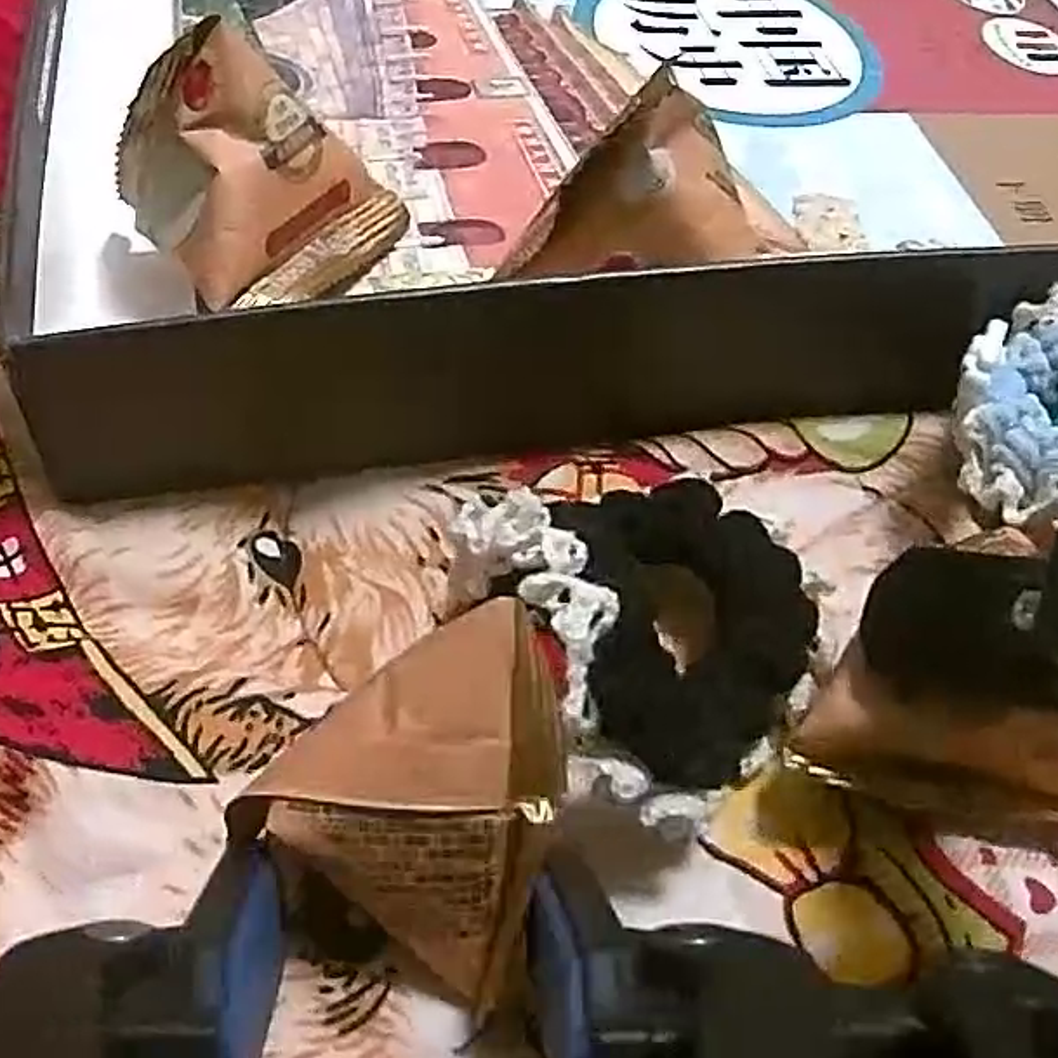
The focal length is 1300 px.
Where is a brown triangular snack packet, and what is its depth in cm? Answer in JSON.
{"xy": [237, 183], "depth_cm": 22.6}
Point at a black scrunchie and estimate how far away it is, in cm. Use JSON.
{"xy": [690, 723], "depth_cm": 16.6}
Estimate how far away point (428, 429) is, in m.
0.226
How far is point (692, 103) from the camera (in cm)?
22.3
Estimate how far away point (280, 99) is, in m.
0.230
